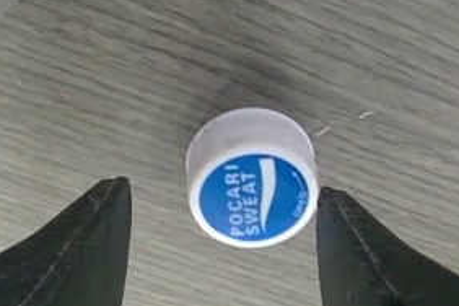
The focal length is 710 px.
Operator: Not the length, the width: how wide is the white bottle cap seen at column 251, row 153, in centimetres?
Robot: Around 2.9 cm, I'd say.
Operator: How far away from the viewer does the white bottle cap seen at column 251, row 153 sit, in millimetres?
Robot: 157 mm.
